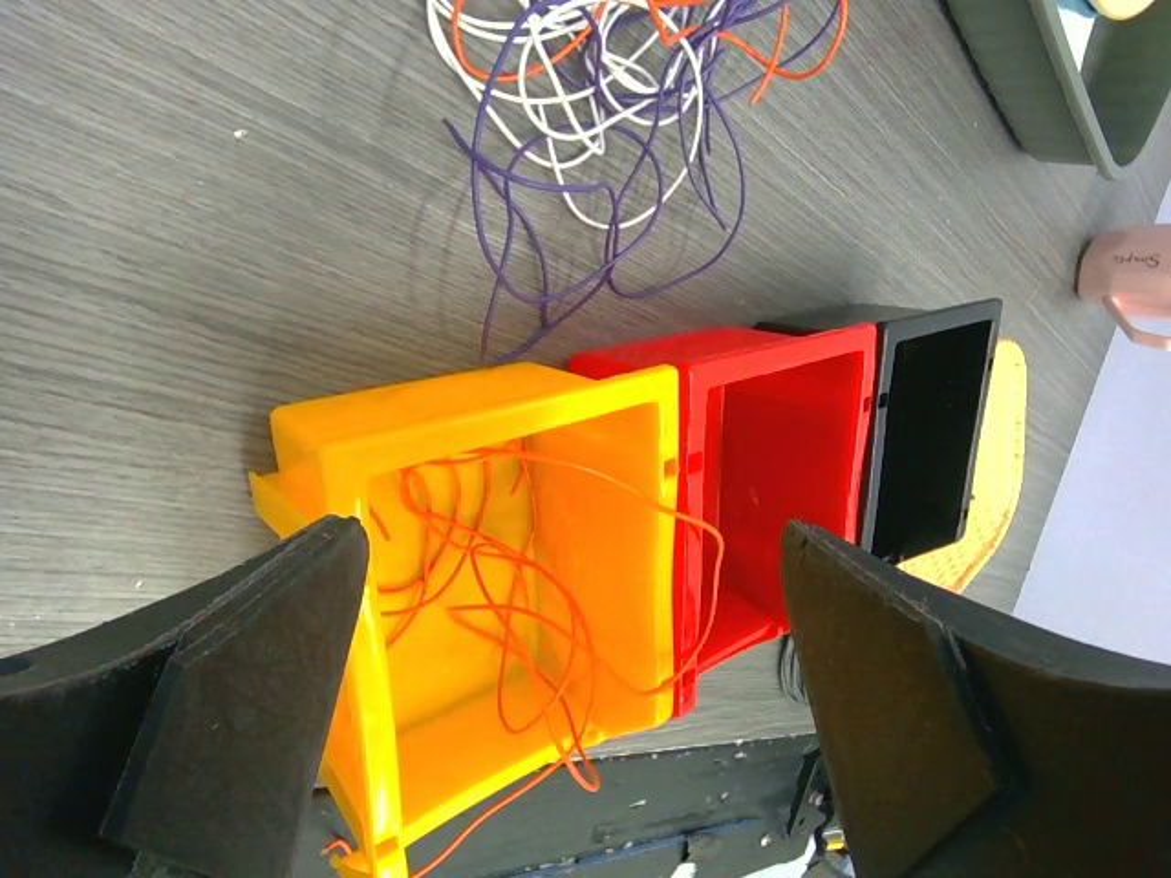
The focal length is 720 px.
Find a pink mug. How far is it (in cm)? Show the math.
Position in the image: (1124, 273)
Opposite edges: (1123, 229), (1123, 331)
Span in the image = 331 - 229 = 102 px
Physical span ≈ 9.2 cm
Distance from the camera = focal length * physical span / span in the image = 720 * 9.2 / 102 = 64.9 cm
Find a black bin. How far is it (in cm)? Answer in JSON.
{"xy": [934, 364], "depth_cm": 40.3}
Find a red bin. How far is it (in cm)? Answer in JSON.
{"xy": [774, 406], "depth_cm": 35.0}
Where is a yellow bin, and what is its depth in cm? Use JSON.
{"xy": [421, 745], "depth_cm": 28.8}
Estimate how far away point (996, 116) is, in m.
0.485
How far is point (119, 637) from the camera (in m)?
0.083
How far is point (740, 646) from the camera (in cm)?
36.3
